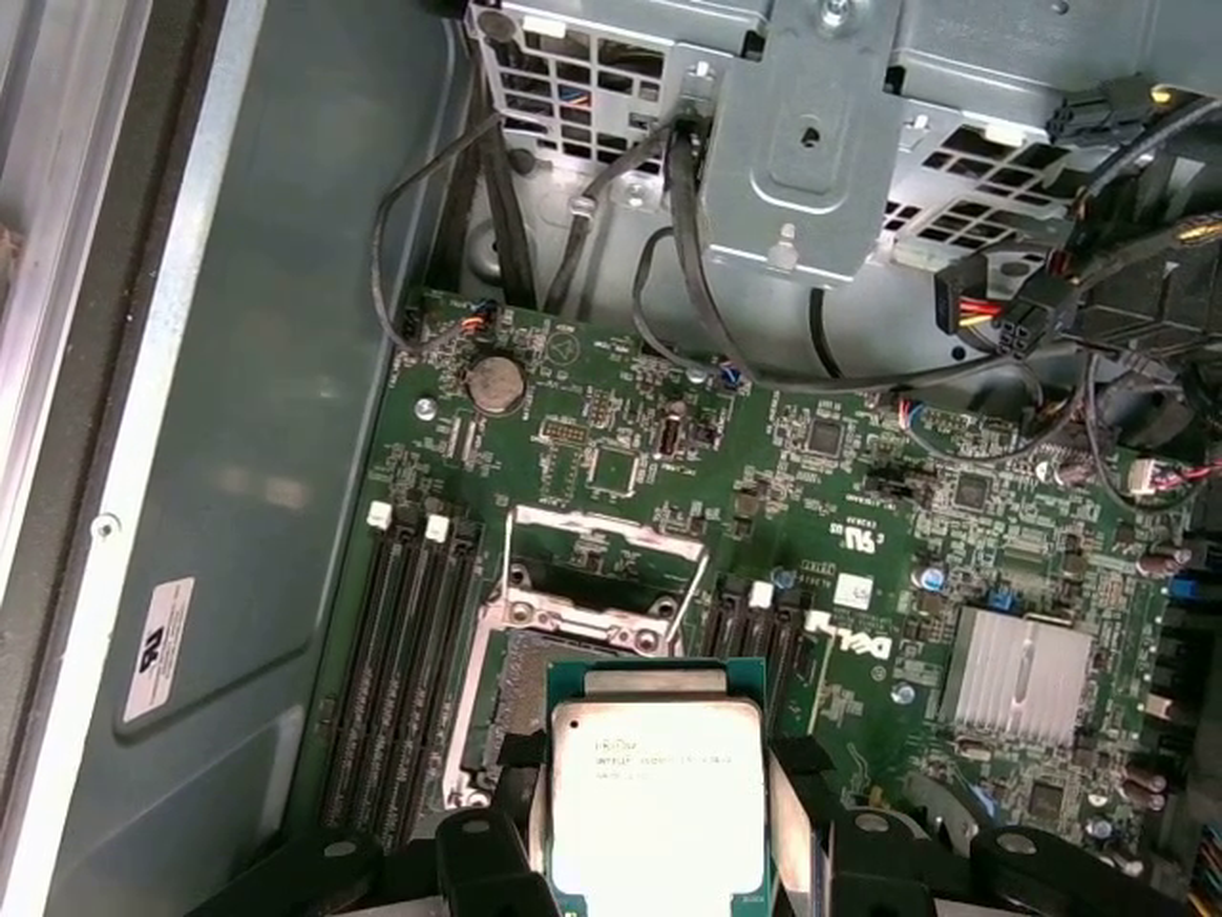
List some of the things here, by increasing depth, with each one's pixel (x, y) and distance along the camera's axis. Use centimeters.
1. black cable: [1196, 111], 18.8 cm
2. black cable connector: [1114, 111], 19.0 cm
3. black cable: [1188, 232], 19.6 cm
4. black cable: [680, 169], 21.1 cm
5. black cable: [382, 213], 24.0 cm
6. silver heatsink: [1009, 675], 27.0 cm
7. green motherboard: [988, 633], 27.2 cm
8. metal CPU socket bracket: [514, 604], 27.3 cm
9. black cable: [1093, 423], 27.3 cm
10. black RAM slot: [421, 726], 27.3 cm
11. black RAM slot: [426, 564], 27.4 cm
12. black RAM slot: [386, 579], 27.5 cm
13. black RAM slot: [758, 635], 27.6 cm
14. black RAM slot: [781, 658], 27.6 cm
15. black cable: [816, 314], 28.7 cm
16. black cable: [644, 268], 28.9 cm
17. black cable: [518, 289], 29.2 cm
18. black cable: [556, 297], 29.5 cm

